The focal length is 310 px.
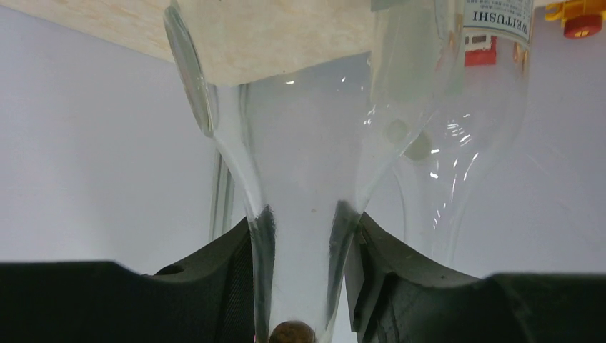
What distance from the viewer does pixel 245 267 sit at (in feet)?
0.271

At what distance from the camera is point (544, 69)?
0.323m

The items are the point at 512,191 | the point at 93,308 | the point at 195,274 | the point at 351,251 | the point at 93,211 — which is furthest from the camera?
the point at 93,211

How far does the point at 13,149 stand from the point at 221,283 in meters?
0.515

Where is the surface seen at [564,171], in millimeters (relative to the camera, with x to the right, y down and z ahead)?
(258, 0, 308)

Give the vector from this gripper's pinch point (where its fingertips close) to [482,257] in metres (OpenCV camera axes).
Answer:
(0.198, 0.079, 0.199)

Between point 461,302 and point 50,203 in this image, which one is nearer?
point 461,302

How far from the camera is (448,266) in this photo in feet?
1.209

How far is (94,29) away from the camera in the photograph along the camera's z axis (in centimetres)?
43.4

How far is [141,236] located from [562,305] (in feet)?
2.019

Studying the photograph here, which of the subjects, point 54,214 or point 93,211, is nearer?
point 54,214

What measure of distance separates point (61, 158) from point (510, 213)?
0.598 metres

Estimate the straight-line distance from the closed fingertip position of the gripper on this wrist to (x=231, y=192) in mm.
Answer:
519

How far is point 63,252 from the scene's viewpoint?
0.460 metres

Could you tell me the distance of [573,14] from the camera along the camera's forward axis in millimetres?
288

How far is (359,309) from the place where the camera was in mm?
95

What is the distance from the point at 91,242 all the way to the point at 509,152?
603 mm

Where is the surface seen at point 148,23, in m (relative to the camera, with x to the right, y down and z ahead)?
(-0.208, -0.193, 0.398)

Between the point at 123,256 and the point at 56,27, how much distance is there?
364 mm

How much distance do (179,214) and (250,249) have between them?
55.5 cm

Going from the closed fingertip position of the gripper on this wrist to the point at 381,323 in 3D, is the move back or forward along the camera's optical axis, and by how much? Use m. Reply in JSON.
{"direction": "back", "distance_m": 0.079}

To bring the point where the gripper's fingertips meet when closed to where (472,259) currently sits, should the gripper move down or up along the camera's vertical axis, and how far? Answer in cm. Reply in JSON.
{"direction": "down", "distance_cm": 8.2}

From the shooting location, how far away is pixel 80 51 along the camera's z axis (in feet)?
1.485

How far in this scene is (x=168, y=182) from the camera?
22.55 inches

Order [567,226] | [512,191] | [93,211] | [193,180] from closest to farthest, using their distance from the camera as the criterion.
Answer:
1. [567,226]
2. [512,191]
3. [93,211]
4. [193,180]

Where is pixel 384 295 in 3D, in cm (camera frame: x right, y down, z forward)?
(1.7, 2.7, 6.7)

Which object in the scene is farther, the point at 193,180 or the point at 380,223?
the point at 193,180
